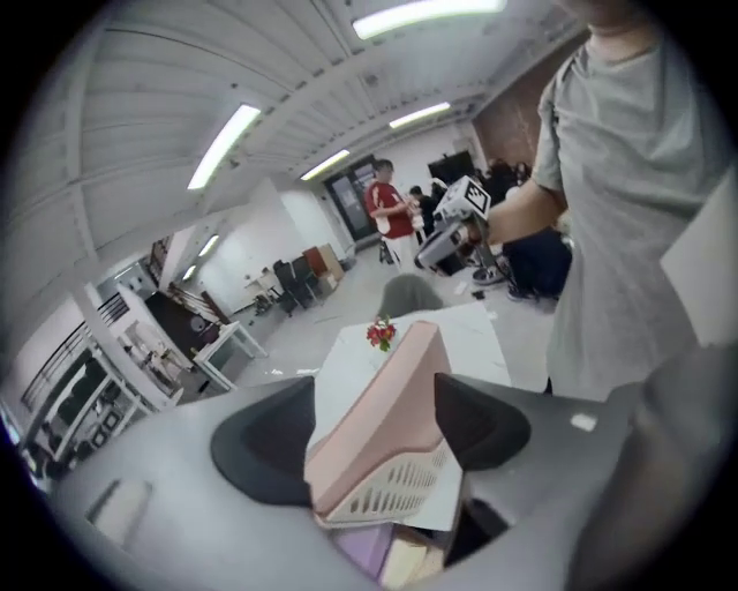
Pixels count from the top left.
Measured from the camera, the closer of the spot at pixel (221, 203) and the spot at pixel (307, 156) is the spot at pixel (221, 203).
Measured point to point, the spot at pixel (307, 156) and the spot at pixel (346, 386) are 4.59 metres apart.
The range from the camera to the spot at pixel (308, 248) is 3.67 metres.
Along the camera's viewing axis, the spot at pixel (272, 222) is 3.41 metres out.
